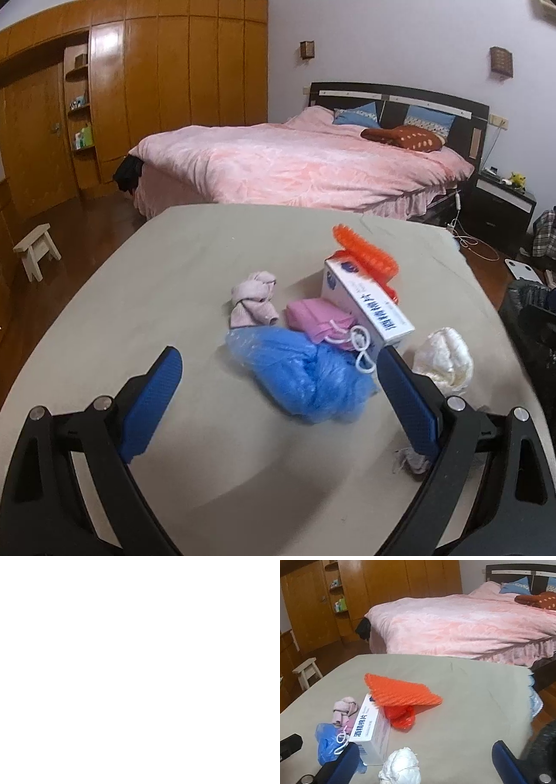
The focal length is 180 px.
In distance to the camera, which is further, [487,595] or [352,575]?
[352,575]

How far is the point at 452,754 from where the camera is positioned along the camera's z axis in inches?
8.20

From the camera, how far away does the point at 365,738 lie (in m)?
0.190

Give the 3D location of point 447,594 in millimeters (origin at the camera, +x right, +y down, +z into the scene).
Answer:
(596, -1637, 3355)

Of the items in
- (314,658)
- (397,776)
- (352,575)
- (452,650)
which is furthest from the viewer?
(352,575)

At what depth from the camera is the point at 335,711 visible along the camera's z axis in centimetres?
29.6

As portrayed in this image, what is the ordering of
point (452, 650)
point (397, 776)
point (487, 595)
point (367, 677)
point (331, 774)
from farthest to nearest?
1. point (487, 595)
2. point (452, 650)
3. point (367, 677)
4. point (397, 776)
5. point (331, 774)

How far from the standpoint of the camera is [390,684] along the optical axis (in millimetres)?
265

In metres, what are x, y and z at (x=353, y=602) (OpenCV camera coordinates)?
(-1.125, -1.264, 2.777)

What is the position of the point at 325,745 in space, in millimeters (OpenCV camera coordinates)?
(-137, 103, 212)

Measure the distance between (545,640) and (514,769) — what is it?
1084mm

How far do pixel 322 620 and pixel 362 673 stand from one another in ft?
11.220

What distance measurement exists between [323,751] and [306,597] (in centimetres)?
379.6

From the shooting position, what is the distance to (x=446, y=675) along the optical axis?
392 millimetres

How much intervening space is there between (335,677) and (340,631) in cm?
302.4

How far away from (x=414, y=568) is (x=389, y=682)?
10.840 ft

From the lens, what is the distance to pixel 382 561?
104.00 inches

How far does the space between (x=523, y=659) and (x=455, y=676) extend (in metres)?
0.654

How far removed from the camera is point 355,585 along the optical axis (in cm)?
265.8

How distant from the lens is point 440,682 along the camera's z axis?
37.0 cm

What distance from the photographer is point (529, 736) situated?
0.698 ft

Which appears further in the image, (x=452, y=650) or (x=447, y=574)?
(x=447, y=574)

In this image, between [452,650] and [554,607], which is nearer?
[452,650]
